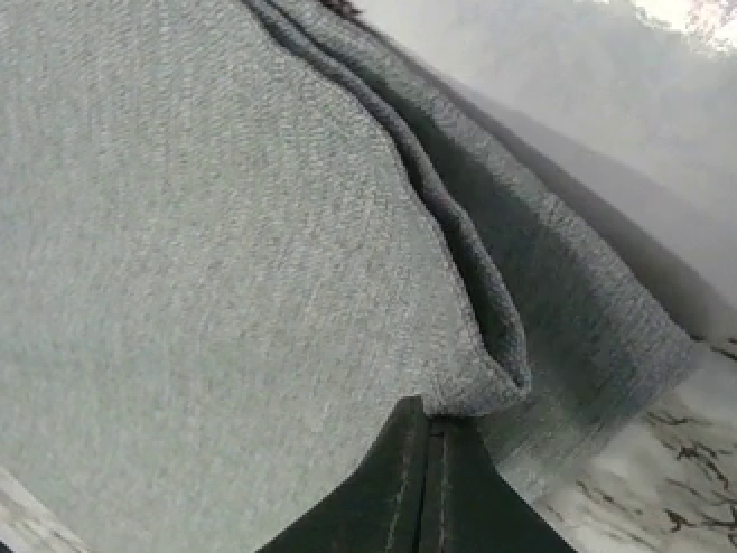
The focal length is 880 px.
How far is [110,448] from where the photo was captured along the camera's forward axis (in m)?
0.281

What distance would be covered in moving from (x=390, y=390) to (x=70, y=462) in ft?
0.565

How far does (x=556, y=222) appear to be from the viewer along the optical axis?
140 mm

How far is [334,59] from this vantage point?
0.153 m

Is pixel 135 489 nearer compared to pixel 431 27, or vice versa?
pixel 431 27

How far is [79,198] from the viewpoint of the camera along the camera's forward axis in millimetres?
223

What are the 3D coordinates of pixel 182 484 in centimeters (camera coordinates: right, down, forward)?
(-5.4, 6.1, 26.4)

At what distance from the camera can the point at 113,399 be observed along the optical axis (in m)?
0.263

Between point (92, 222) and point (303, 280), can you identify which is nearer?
point (303, 280)

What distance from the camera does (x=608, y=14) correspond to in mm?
120

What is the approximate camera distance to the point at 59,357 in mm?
272

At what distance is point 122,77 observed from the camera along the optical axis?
0.188m

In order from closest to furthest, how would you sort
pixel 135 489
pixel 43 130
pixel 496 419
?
1. pixel 496 419
2. pixel 43 130
3. pixel 135 489

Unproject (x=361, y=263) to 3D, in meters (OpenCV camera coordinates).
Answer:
(-0.001, -0.002, 0.166)

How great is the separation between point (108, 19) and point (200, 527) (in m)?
0.155

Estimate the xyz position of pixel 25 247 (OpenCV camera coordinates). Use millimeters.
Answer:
(-93, -8, 252)

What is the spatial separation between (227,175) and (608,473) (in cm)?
9.6

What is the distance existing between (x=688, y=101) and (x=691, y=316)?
0.120 feet

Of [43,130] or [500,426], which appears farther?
[43,130]

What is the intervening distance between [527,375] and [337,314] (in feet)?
0.146

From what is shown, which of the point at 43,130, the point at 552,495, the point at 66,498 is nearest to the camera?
the point at 552,495

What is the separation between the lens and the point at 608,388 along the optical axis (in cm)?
14.9

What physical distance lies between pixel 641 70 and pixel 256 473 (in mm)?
152
